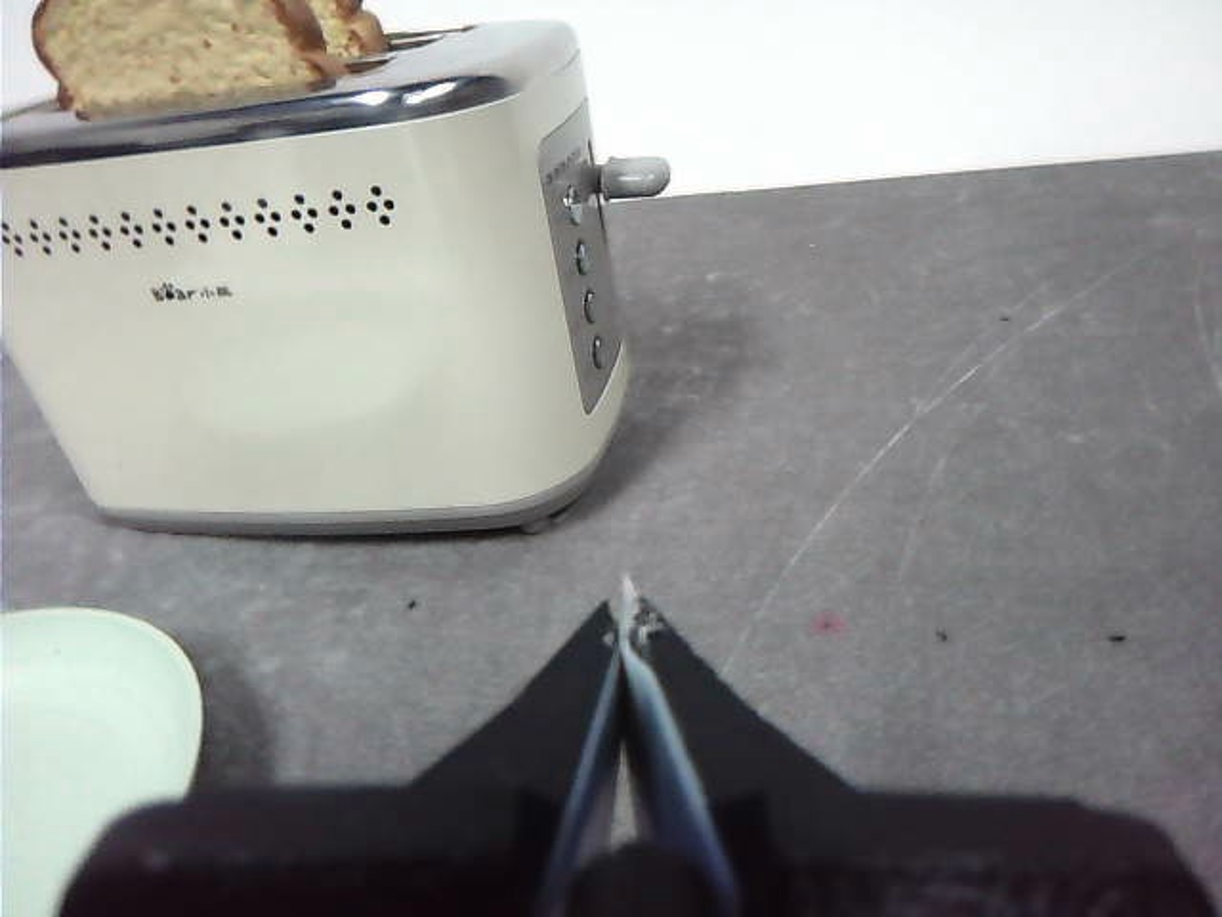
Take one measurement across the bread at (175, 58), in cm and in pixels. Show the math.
Physical size ≈ 10.5 cm
Opposite edges: (41, 58), (333, 58)
Size in the image = 333 - 41 = 292 px
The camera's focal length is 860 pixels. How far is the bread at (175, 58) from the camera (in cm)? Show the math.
Depth = focal length · physical size / size in the image = 860 · 10.5 / 292 = 30.9 cm
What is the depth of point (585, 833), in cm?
9.4
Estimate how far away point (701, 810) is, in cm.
7.8
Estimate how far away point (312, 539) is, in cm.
38.7
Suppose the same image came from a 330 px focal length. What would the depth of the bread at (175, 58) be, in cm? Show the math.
Depth = focal length · physical size / size in the image = 330 · 10.5 / 292 = 11.9 cm
